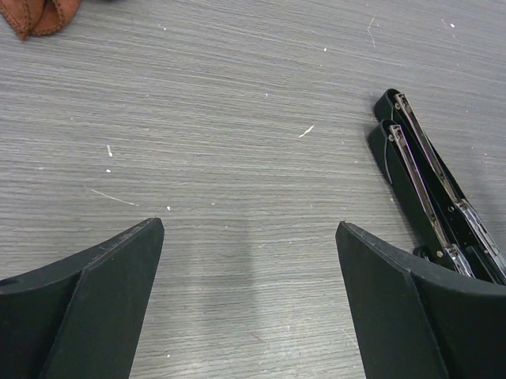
- How far must the end effector move forward until its tips are level with the orange cloth at (32, 16)?
- I'd say 7.5 inches.
- What lateral offset do the fingertips have to make up to be aligned with the orange cloth at (32, 16)?
- Should be 7.1 inches left.
